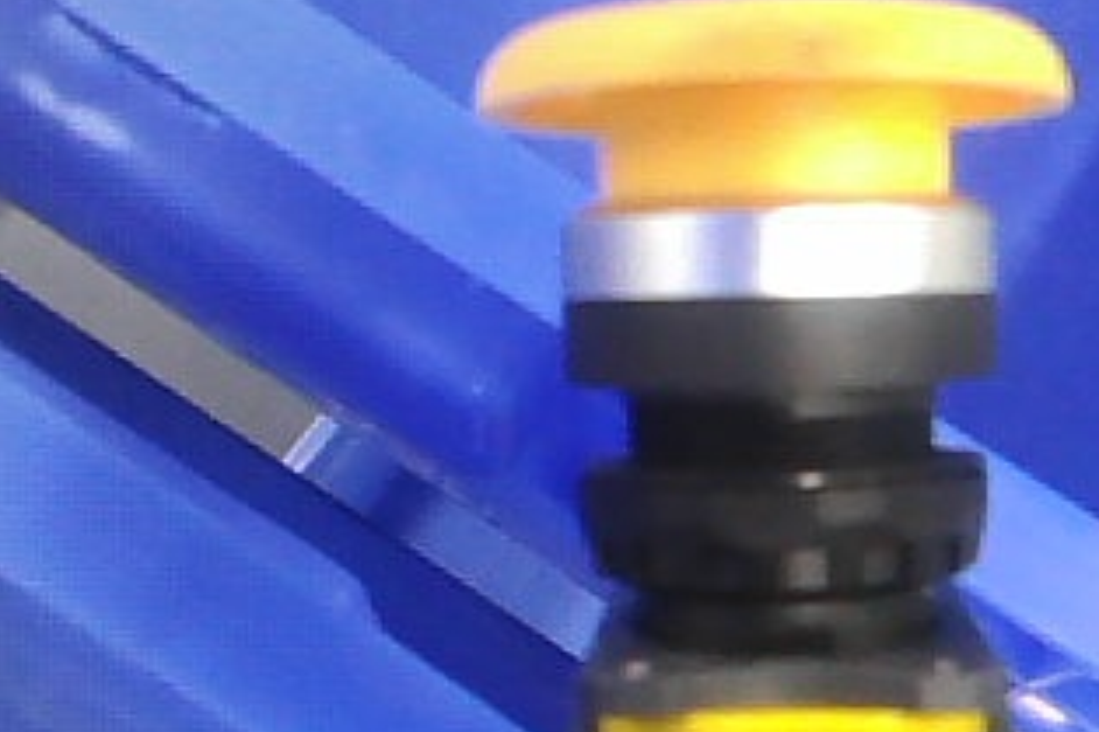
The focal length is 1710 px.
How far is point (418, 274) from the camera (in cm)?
19.5
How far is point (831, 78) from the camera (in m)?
0.100
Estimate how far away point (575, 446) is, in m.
0.213
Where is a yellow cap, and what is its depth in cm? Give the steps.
Position in the image: (736, 99)
Endpoints: (481, 106), (1069, 90)
Size in the image = sqrt((1069 - 481)^2 + (106 - 90)^2) = 588 px
Real size ≈ 3.7 cm
Depth = focal length * real size / size in the image = 1710 * 3.7 / 588 = 10.8 cm
